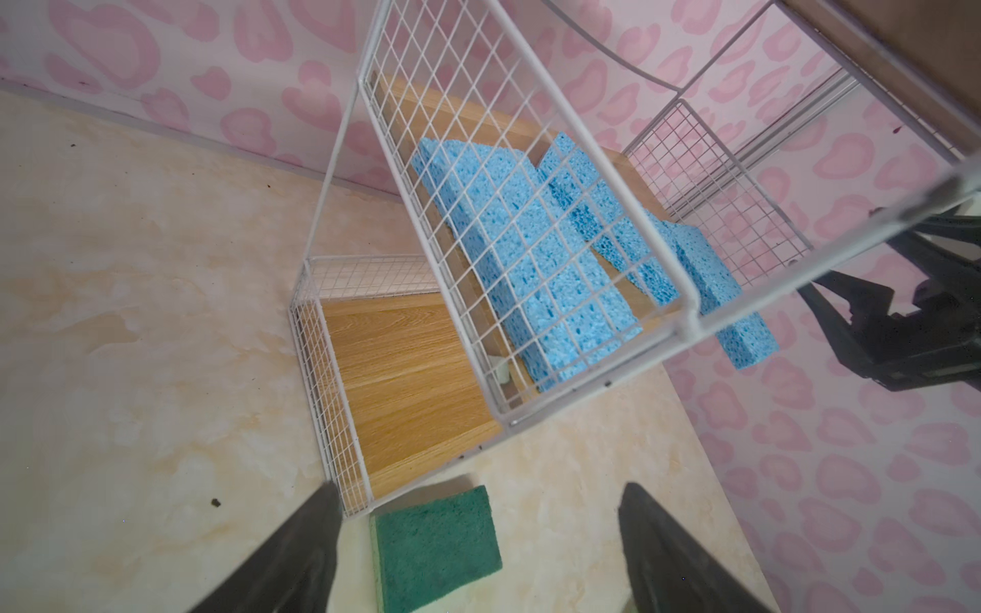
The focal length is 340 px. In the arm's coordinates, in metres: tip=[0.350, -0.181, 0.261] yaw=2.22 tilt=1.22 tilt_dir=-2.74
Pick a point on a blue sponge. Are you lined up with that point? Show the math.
Blue sponge: at (461, 186)
Where the gripper would land if lowered vertically: (299, 564)
Offset right in the image: about -0.016 m, after correcting for the viewing angle (in raw pixels, the point is right of the landing spot)
Offset up in the image: about 0.114 m
Image right, in the arm's axes = (cos(yaw), sin(yaw)) = (cos(2.22), sin(2.22)) = (-0.605, 0.797)
Image up, in the arm's axes = (-sin(yaw), cos(yaw)) = (-0.797, -0.605)
Move = offset right * image right + offset up * image up = -0.016 * (-0.605, 0.797) + 0.114 * (-0.797, -0.605) = (-0.081, -0.082) m
Goal = tip + move = (0.350, -0.181) + (-0.081, -0.082) = (0.269, -0.263) m
Distance to move = sqrt((-0.081)^2 + (-0.082)^2) = 0.115 m
Lined up (within 0.02 m)? 0.115 >= 0.02, so no
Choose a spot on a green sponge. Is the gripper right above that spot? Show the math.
Green sponge: at (434, 541)
Where the gripper would land if lowered vertically: (299, 564)
Offset right in the image: about 0.103 m
Offset up in the image: about 0.018 m
Image right, in the arm's axes = (cos(yaw), sin(yaw)) = (cos(2.22), sin(2.22)) = (-0.605, 0.797)
Image up, in the arm's axes = (-sin(yaw), cos(yaw)) = (-0.797, -0.605)
Move = offset right * image right + offset up * image up = 0.103 * (-0.605, 0.797) + 0.018 * (-0.797, -0.605) = (-0.077, 0.071) m
Goal = tip + move = (0.350, -0.181) + (-0.077, 0.071) = (0.273, -0.110) m
Distance to move = sqrt((-0.077)^2 + 0.071^2) = 0.105 m
Lined up (within 0.02 m)? 0.105 >= 0.02, so no
